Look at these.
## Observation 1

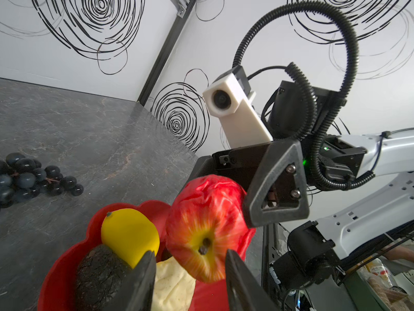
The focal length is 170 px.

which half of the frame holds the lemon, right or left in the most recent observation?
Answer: left
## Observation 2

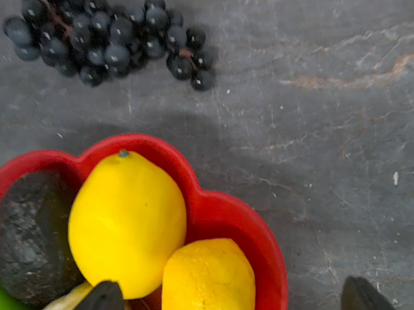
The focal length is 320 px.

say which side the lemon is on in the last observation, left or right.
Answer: left
